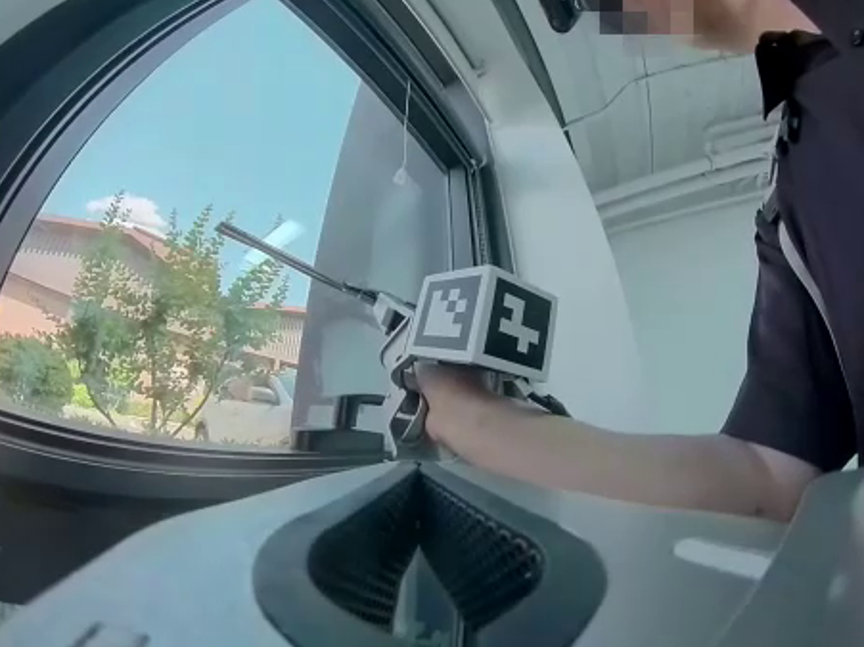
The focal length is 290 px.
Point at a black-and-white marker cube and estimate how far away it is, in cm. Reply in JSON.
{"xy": [481, 316], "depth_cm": 17.0}
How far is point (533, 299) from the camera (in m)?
0.186
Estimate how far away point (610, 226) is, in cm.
184.7
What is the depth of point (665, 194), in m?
1.482
